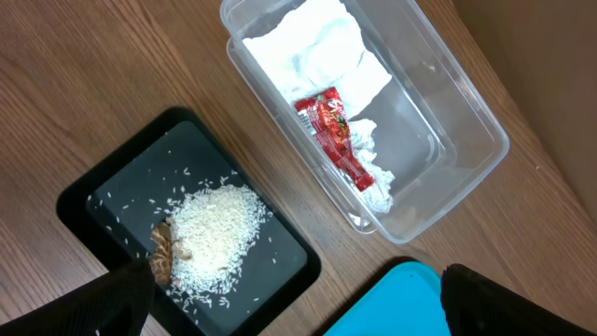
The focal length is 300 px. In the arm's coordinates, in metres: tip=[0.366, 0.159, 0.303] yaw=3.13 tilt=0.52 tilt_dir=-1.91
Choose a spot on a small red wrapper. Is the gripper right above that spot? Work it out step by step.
Small red wrapper: pixel (322, 115)
Going straight down, the gripper lands at: (256, 203)
Gap right in the image ≈ 0.079 m
Gap up in the image ≈ 0.112 m
Image right, in the arm's axes = (cos(yaw), sin(yaw)) = (cos(3.13), sin(3.13)) = (-1.000, 0.012)
Image up, in the arm's axes = (-sin(yaw), cos(yaw)) = (-0.012, -1.000)
Move = gap right · image right + gap up · image up = 0.079 · (-1.000, 0.012) + 0.112 · (-0.012, -1.000) = (-0.080, -0.111) m
Target = tip + move = (0.366, 0.159) + (-0.080, -0.111) = (0.286, 0.048) m
Length of the move = √((-0.080)² + (-0.111)²) = 0.137 m
Lined up (within 0.02 m)? 0.137 ≥ 0.02, so no
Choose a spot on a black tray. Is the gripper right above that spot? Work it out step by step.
Black tray: pixel (140, 174)
Going straight down, the gripper lands at: (256, 203)
Gap right in the image ≈ -0.143 m
Gap up in the image ≈ 0.036 m
Image right, in the arm's axes = (cos(yaw), sin(yaw)) = (cos(3.13), sin(3.13)) = (-1.000, 0.012)
Image up, in the arm's axes = (-sin(yaw), cos(yaw)) = (-0.012, -1.000)
Move = gap right · image right + gap up · image up = -0.143 · (-1.000, 0.012) + 0.036 · (-0.012, -1.000) = (0.143, -0.038) m
Target = tip + move = (0.366, 0.159) + (0.143, -0.038) = (0.509, 0.121) m
Length of the move = √(0.143² + (-0.038)²) = 0.148 m
Lined up (within 0.02 m)? 0.148 ≥ 0.02, so no
